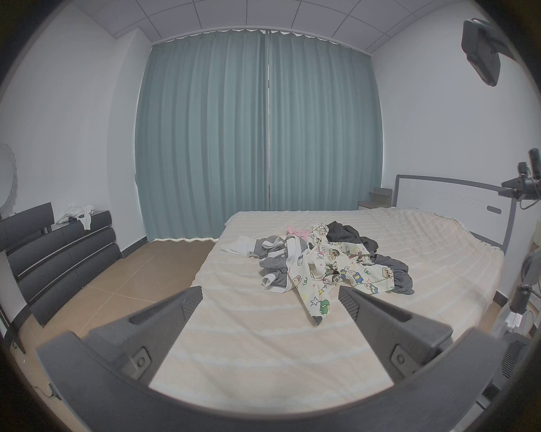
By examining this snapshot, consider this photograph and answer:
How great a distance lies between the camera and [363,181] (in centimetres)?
181.9

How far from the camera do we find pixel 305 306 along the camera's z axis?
0.321 metres

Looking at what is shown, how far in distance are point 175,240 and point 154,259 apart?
492mm

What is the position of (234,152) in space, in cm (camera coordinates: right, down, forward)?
(-39.4, -70.6, 152.9)

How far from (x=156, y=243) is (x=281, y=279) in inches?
76.51

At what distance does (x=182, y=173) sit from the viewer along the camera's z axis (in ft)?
4.960

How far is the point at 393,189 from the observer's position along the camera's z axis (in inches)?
62.19

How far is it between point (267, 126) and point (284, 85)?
1.956ft

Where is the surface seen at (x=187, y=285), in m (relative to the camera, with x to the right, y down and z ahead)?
(-0.631, 0.531, 0.968)

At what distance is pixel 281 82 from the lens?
134.8cm

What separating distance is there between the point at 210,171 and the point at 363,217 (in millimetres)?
1647

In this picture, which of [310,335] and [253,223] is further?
[253,223]

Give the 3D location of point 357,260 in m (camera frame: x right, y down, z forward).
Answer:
(0.316, 0.159, 0.467)

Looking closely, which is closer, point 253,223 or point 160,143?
point 253,223

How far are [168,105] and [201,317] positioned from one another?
6.912ft

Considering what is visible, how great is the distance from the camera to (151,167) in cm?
141.8

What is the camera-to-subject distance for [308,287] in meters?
0.353

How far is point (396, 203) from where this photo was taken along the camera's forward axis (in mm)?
1528

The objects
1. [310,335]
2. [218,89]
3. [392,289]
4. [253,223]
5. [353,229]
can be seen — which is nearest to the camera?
[310,335]

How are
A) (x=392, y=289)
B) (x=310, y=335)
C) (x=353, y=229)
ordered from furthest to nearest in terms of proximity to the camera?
(x=353, y=229)
(x=392, y=289)
(x=310, y=335)

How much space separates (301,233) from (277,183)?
1072mm

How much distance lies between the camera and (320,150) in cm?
163.8

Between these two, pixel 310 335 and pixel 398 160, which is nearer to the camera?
pixel 310 335
